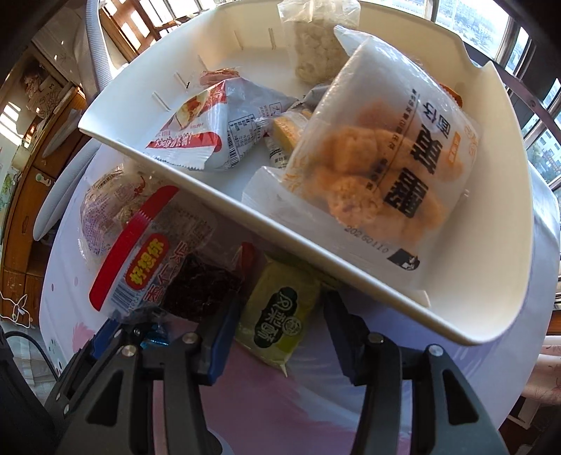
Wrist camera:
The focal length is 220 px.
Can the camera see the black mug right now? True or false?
False
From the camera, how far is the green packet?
About 4 inches
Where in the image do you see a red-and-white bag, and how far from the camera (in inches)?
(210, 133), 4 inches
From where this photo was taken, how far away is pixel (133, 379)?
About 2 inches
